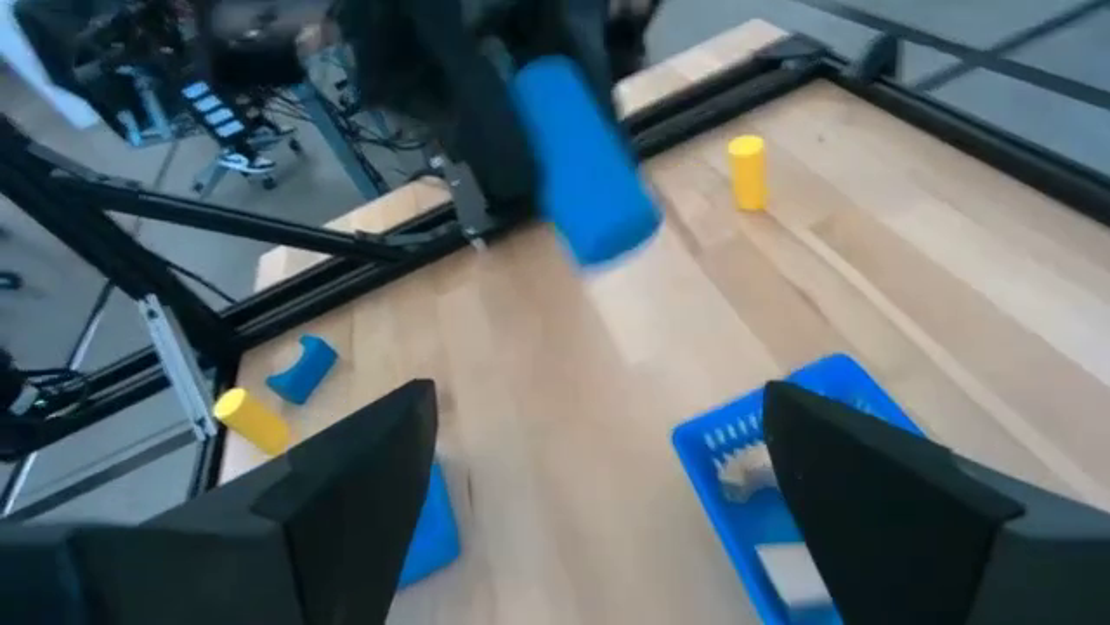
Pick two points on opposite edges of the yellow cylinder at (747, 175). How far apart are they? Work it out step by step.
Real size: about 6.3 cm
Opposite edges: (745, 135), (750, 208)
Size in pixels = sqrt((750 - 745)^2 + (208 - 135)^2) = 73 px
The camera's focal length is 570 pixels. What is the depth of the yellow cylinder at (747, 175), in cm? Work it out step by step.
Distance = focal length * real size / size in pixels = 570 * 6.3 / 73 = 49.2 cm
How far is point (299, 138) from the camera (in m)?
3.242
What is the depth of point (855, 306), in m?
0.401
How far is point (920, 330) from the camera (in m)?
0.372
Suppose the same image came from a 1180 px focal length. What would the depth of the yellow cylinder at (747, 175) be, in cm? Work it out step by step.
Distance = focal length * real size / size in pixels = 1180 * 6.3 / 73 = 101.8 cm
